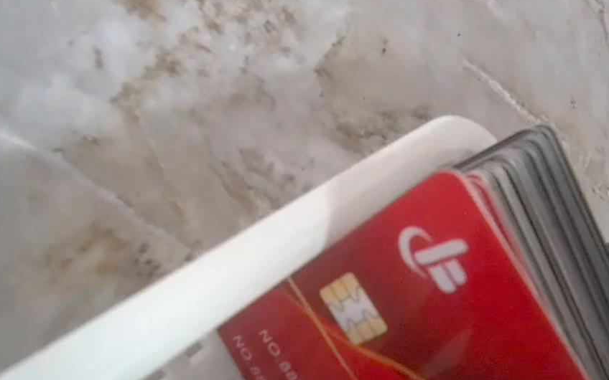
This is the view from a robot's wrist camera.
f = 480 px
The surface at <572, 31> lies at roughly 23.0 centimetres from the camera.
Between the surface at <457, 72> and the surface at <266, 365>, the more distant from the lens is the surface at <457, 72>.
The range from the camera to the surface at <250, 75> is 12.5 centimetres.
